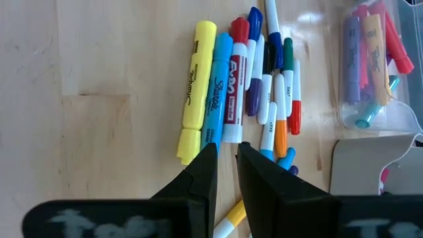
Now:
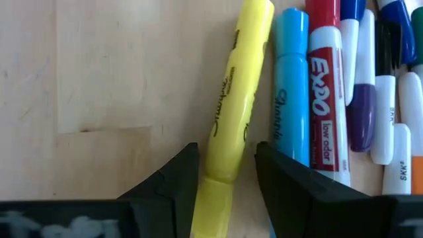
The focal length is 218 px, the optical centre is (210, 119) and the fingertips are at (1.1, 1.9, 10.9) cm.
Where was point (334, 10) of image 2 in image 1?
[245, 34]
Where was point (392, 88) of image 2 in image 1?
[270, 82]
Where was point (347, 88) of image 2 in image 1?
[247, 80]
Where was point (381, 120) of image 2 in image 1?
[263, 99]
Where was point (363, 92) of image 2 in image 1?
[255, 83]
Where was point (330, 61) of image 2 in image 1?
[238, 63]
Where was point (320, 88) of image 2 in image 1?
[231, 78]
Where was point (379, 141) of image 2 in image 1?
[261, 111]
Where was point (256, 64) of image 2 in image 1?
[209, 63]
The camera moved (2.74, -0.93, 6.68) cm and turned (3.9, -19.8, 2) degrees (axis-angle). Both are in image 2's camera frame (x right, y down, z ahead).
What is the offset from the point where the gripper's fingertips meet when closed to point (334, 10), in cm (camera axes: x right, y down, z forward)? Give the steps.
Same point in image 1: (245, 34)
Lens distortion: small
With the camera's turn undone = (245, 34) rotated by (-3.9, 19.8, -2) degrees = (325, 39)
Shift in y = 39 - 10 = 29 px
Pixels from centre = 39 - 119 = -80 px
Depth = (focal length * move down - pixels from centre * move ahead) / shift = (218 * (-0.93) - (-80) * 6.68) / 29 = (-202.74 - (-534.4)) / 29 = 331.66 / 29 = 11.4 cm
Right of the camera: about 6.6 cm
Down from the camera: about -5.8 cm
Offset = (right, down, depth) - fingertips = (6.6, -5.8, 11.4) - (1.1, 1.9, 10.9) = (5.5, -7.7, 0.5) cm
Between the fingers? no
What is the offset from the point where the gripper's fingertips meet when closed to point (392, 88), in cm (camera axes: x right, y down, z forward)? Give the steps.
Same point in image 1: (270, 82)
Lens distortion: small, but the point shifts too little to triangulate reliably
Depth: about 12.0 cm
Right of the camera: about 10.2 cm
Down from the camera: about -1.7 cm
Offset = (right, down, depth) - fingertips = (10.2, -1.7, 12.0) - (1.1, 1.9, 10.9) = (9.1, -3.6, 1.1) cm
Between the fingers? no
